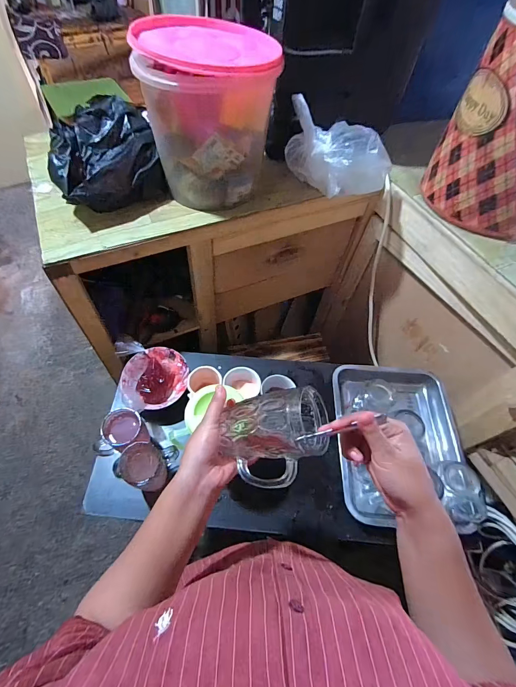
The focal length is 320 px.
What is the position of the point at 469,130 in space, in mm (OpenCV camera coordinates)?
(380, -389, 626)

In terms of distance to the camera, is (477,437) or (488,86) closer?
(488,86)

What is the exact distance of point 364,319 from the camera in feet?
3.31

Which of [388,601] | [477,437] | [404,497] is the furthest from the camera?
[477,437]

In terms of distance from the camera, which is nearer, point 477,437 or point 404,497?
point 404,497

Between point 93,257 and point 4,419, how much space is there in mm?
1358

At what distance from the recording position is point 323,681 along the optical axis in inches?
8.09

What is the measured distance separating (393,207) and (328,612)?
0.82 metres

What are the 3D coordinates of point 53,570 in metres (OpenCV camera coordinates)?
(-0.834, 0.917, 1.219)

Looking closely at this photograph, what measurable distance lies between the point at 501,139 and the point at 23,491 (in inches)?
75.27

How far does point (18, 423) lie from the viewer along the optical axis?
57.51 inches

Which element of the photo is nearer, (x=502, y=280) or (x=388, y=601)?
(x=388, y=601)

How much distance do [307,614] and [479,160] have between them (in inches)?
29.78

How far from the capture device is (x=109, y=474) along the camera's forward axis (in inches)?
25.27

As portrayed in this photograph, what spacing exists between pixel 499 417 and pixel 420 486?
0.55m

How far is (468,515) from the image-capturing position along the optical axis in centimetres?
65.7

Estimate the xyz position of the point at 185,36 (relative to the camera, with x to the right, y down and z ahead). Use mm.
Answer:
(-132, -541, 567)

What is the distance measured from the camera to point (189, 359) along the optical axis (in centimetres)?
77.6

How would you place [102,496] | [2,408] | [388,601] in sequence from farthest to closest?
1. [2,408]
2. [102,496]
3. [388,601]

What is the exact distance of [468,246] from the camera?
2.265 feet

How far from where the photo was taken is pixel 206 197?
0.67m

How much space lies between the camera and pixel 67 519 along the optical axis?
1.31 metres

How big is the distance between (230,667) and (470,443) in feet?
2.65
